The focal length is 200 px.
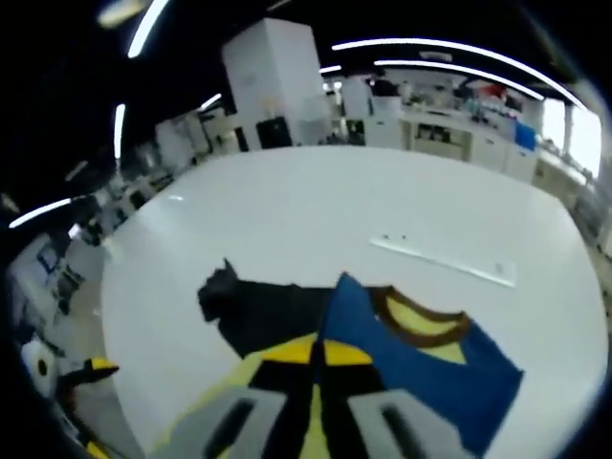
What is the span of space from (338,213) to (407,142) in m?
2.318

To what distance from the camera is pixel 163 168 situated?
3.886m

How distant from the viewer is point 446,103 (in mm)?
3165

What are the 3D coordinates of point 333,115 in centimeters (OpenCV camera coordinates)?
(24.1, -160.2, 202.3)

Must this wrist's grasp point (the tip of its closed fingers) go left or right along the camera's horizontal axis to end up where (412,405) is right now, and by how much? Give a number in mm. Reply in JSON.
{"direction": "right", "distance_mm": 23}

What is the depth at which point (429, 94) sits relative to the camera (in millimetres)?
3264

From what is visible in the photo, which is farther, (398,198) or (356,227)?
(398,198)

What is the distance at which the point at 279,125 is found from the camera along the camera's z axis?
2.117m

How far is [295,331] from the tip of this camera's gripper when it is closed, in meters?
0.143

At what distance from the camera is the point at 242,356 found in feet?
0.782

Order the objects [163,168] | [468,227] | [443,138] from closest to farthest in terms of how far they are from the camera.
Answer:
[468,227] → [443,138] → [163,168]

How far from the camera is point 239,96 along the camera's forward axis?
84.18 inches

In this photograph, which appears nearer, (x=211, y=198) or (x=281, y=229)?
(x=281, y=229)

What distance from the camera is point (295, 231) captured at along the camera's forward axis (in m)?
0.430

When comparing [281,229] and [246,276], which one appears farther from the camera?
[281,229]

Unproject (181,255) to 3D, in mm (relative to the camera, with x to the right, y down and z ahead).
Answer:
(-354, 19, 458)

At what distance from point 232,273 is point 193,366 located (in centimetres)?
17.3

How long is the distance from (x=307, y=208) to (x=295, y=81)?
256.3 centimetres

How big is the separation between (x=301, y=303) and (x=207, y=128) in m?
6.506

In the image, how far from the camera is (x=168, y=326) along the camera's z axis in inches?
11.44

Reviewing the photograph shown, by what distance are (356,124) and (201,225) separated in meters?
2.650

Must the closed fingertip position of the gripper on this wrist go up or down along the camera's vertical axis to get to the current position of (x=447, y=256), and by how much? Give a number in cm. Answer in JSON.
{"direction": "up", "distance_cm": 4.1}

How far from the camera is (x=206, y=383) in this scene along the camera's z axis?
0.208 m

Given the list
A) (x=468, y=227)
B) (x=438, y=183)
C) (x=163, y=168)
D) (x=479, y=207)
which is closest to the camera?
(x=468, y=227)

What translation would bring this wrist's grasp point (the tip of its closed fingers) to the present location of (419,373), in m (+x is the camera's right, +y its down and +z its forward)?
(0.095, 0.069, 0.025)

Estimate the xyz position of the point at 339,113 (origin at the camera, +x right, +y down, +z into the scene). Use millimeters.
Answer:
(321, -1624, 2003)

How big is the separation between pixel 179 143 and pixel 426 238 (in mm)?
6062
